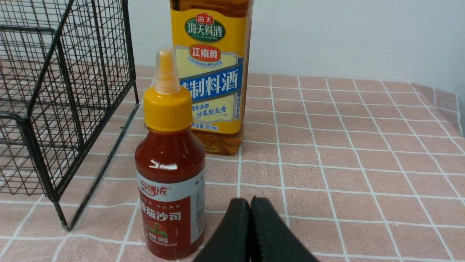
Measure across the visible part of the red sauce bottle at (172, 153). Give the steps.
Real span ≈ 5.4 cm
Opposite edges: (134, 153), (205, 153)
Span in pixels = 205 − 134 = 71 px
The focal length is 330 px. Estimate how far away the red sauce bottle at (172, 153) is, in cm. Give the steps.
Distance from the camera = focal length × real span ÷ span in pixels = 330 × 5.4 ÷ 71 = 25.1 cm
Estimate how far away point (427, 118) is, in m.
0.540
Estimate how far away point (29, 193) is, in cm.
35.3
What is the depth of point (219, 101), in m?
0.376
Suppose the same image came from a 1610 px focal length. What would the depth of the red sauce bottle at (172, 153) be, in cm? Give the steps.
Distance from the camera = focal length × real span ÷ span in pixels = 1610 × 5.4 ÷ 71 = 122.5 cm
